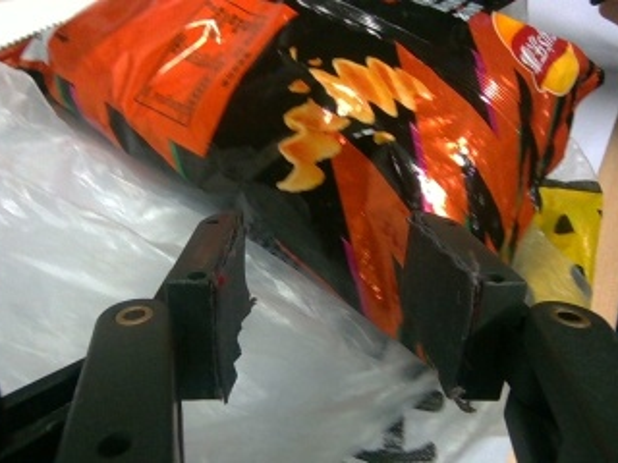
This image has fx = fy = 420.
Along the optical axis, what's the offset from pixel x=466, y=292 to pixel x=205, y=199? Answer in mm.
Pixel x=205, y=199 sits 99 mm further back.
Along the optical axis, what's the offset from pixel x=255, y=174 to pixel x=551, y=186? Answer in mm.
Pixel x=551, y=186 sits 52 mm further back.
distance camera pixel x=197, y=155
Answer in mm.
About 146 mm from the camera.
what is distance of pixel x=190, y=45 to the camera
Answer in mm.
156 mm.
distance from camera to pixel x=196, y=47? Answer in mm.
Its depth is about 155 mm.
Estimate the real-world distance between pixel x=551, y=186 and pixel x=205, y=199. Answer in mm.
Around 152 mm, point to point.
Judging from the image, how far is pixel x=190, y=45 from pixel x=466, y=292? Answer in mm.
approx 135 mm
